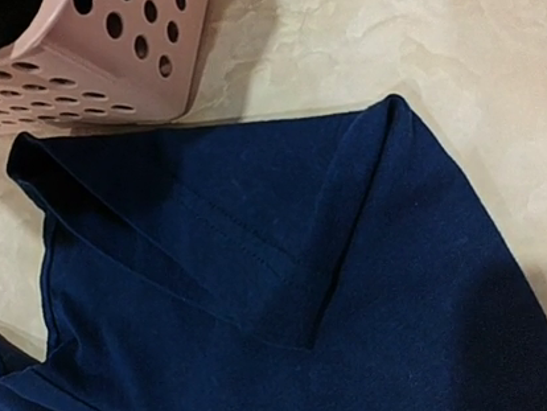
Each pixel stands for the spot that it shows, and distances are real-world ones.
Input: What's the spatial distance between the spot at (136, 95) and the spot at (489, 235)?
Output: 123mm
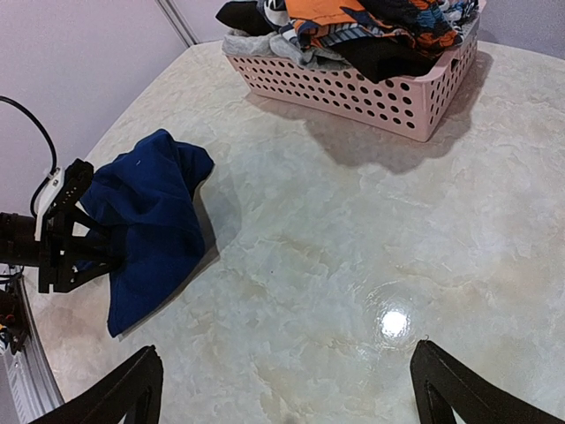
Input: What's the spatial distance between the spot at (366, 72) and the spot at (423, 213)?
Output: 122mm
